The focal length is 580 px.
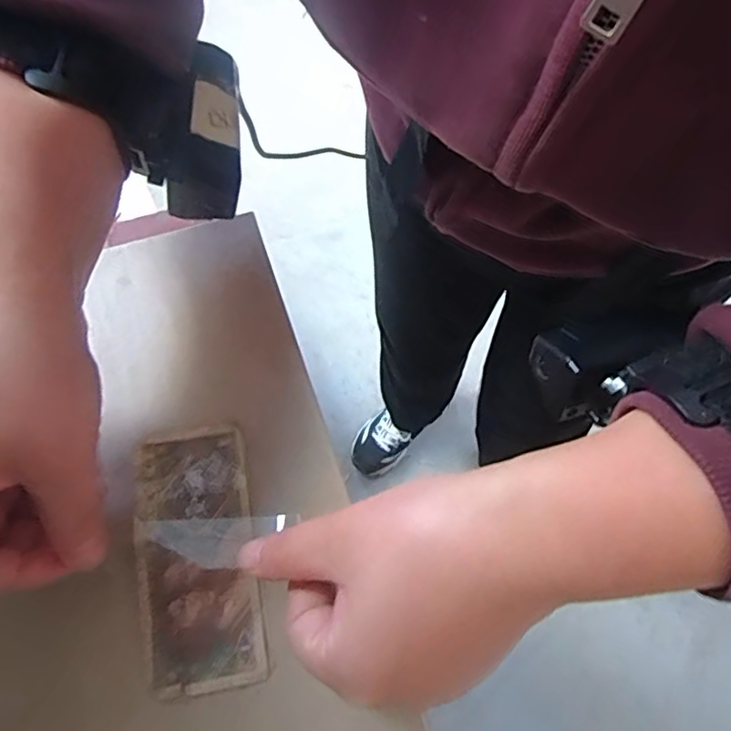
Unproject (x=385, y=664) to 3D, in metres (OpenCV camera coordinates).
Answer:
(0.006, 0.094, 0.182)

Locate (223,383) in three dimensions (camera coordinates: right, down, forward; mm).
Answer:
(-72, 9, 294)

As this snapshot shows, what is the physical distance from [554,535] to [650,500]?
2.8cm

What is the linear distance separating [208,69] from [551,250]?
0.698 feet

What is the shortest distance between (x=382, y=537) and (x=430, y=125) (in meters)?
0.16

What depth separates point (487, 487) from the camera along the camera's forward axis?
0.19 meters

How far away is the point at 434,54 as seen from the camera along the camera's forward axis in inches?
7.93

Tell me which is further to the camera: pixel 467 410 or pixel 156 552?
pixel 467 410

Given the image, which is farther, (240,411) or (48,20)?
(240,411)

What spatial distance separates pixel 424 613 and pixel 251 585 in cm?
10.5

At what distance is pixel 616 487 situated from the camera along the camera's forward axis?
0.17m

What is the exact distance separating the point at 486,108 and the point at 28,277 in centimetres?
16.2

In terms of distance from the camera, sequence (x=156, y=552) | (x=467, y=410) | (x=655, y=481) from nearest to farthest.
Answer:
1. (x=655, y=481)
2. (x=156, y=552)
3. (x=467, y=410)

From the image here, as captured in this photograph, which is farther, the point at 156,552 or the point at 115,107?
the point at 156,552

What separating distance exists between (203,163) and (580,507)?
191 mm

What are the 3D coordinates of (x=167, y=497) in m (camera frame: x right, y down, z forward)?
(-0.092, 0.061, 0.268)

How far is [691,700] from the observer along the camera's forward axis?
102.9cm

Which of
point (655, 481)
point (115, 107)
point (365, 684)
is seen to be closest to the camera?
point (655, 481)

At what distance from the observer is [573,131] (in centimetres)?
17.7

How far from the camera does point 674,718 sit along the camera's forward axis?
3.362 ft

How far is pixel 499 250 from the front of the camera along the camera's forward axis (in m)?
0.36

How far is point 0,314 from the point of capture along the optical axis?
0.19 metres

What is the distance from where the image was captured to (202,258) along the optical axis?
322 mm
